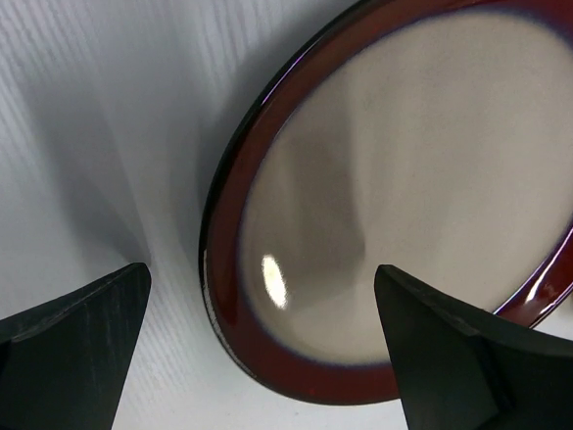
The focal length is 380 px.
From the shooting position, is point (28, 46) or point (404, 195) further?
point (404, 195)

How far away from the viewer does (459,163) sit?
0.169m

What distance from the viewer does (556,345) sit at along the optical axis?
0.232ft

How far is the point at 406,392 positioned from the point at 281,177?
84 mm

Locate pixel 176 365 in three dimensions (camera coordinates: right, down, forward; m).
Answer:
(-0.052, 0.072, 0.178)

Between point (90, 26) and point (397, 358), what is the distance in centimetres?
13.6

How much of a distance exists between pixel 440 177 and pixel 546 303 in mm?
114

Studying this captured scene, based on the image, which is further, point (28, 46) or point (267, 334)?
point (267, 334)

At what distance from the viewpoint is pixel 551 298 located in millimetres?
217

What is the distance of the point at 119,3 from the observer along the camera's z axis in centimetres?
10.7

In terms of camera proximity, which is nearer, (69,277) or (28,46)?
(28,46)

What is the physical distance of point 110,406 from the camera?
0.111 metres

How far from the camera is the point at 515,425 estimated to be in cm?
6.5

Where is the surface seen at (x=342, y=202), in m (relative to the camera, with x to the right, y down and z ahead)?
(0.023, -0.005, 0.159)

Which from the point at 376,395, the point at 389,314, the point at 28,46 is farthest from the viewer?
the point at 376,395

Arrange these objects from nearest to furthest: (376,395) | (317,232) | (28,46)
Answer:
(28,46) < (317,232) < (376,395)

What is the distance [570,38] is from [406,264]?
4.43 inches

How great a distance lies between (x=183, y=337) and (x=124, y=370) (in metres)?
0.049

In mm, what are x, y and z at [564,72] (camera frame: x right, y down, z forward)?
(116, -59, 163)

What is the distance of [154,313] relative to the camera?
160mm

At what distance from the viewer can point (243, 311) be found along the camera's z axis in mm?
161

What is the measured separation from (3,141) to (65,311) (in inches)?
2.37

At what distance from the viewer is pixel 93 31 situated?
0.355 ft
